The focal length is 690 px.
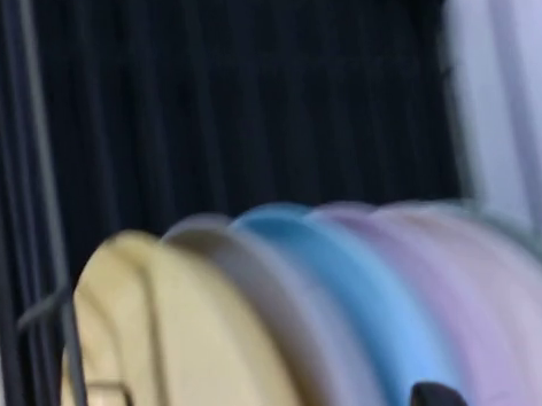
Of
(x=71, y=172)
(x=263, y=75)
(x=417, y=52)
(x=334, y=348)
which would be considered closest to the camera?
(x=334, y=348)

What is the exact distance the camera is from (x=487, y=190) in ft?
1.506

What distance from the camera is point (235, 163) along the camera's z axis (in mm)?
381

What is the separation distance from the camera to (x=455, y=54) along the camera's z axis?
1.534 ft

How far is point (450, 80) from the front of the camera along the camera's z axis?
1.514 feet

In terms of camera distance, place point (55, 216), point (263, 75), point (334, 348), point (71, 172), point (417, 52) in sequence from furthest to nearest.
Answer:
point (417, 52)
point (263, 75)
point (71, 172)
point (55, 216)
point (334, 348)

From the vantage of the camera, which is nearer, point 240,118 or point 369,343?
point 369,343

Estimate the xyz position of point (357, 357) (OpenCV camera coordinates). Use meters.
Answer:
(0.024, 0.043, 0.193)

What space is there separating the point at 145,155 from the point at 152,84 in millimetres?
40

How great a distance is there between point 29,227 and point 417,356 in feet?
0.617

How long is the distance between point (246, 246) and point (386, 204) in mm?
214

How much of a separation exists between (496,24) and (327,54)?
4.73 inches

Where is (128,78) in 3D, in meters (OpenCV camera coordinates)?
(-0.074, -0.064, 0.367)

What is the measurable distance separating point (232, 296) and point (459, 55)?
321 mm

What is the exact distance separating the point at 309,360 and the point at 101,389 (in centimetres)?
10.5

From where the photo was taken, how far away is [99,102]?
0.358 meters

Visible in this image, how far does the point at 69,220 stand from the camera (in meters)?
0.337

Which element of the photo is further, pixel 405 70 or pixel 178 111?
pixel 405 70

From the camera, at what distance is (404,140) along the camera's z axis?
1.432 ft

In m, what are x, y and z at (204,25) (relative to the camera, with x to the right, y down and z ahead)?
(-0.036, -0.097, 0.389)

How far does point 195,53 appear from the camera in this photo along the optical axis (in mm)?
384

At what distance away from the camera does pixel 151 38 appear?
376 millimetres

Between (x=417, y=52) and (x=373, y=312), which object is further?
(x=417, y=52)
